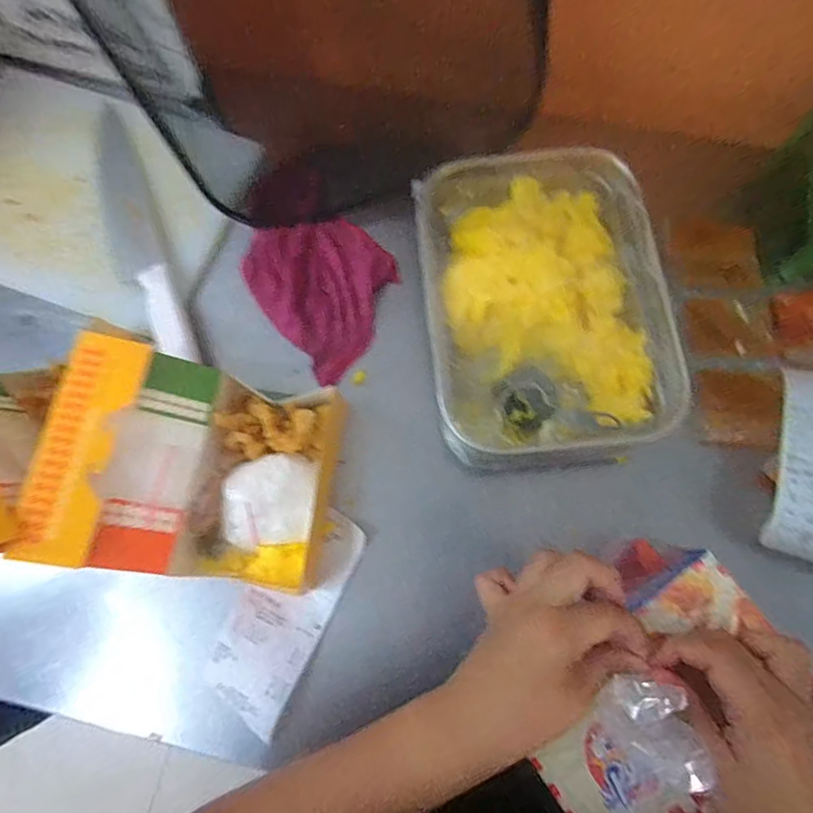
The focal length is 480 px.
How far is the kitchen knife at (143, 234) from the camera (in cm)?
50.9
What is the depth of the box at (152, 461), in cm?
40.5
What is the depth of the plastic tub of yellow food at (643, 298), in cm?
45.7
